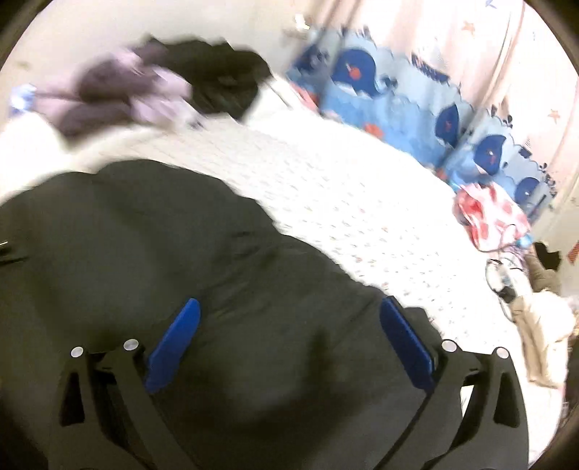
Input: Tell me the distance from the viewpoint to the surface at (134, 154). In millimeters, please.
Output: 402
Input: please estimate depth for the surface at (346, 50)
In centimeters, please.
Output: 74.6
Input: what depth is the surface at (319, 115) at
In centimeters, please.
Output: 95.7
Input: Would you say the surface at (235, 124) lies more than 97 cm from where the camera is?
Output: No
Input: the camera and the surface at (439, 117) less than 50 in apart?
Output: Yes
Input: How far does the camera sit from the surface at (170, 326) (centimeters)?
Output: 8.4
